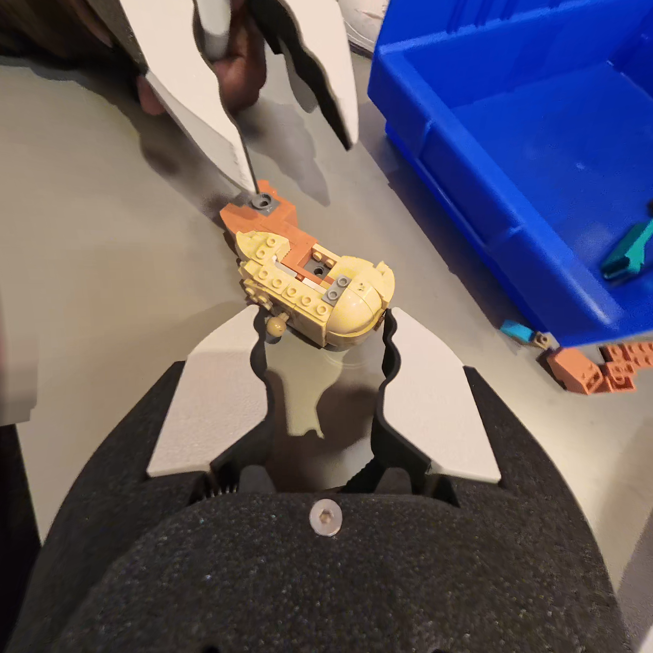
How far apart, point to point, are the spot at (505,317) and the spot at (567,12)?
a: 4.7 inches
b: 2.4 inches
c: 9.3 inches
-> c
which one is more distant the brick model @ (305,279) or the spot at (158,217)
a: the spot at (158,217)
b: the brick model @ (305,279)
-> a
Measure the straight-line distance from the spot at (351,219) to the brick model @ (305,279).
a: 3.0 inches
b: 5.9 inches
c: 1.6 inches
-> a
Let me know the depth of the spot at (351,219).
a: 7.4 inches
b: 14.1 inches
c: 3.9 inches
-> a
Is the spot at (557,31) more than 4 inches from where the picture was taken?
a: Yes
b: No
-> a
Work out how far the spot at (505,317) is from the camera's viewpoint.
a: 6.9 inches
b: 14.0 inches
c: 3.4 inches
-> a
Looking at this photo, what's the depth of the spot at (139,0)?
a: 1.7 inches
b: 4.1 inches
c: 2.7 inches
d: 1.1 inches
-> b
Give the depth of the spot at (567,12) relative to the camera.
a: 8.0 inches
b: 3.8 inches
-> a
